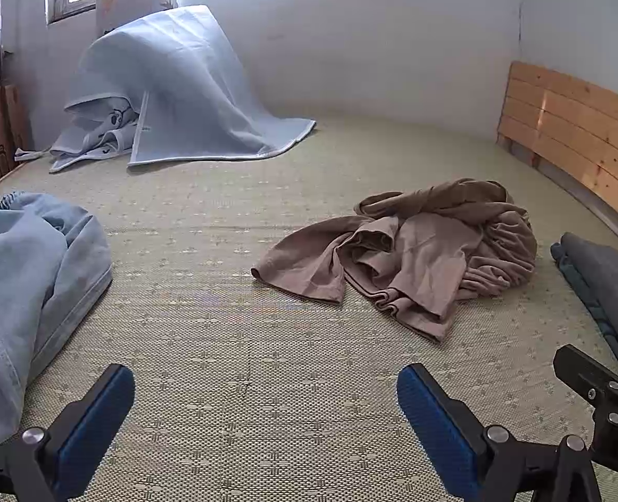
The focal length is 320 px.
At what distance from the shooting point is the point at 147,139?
713 millimetres

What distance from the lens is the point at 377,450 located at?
0.653 ft

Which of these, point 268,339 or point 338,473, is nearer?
point 338,473

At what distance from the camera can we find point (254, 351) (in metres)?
0.265

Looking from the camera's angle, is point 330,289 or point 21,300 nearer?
point 21,300

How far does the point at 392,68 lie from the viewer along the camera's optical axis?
1.133 m

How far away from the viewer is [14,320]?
0.593 ft

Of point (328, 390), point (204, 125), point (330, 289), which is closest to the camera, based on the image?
point (328, 390)

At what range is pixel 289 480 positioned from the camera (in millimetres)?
174

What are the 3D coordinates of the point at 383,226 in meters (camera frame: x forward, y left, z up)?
(0.375, -0.090, 0.030)

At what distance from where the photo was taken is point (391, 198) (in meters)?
0.438

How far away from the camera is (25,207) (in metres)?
0.376

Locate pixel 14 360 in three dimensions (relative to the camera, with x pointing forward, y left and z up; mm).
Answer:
(162, 231, -84)

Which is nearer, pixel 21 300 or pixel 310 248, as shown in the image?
pixel 21 300

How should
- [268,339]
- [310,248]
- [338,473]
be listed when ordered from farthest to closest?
[310,248]
[268,339]
[338,473]

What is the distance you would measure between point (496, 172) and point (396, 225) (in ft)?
2.309

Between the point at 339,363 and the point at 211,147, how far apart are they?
604 mm

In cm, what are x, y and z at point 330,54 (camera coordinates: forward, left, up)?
(108.2, -11.1, 76.9)

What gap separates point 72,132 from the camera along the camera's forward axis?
729 millimetres

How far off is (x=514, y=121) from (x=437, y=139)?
51.8 cm

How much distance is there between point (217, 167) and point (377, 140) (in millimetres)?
521

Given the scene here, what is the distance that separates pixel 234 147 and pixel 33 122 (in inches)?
44.95

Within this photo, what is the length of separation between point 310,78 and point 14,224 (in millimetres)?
1123
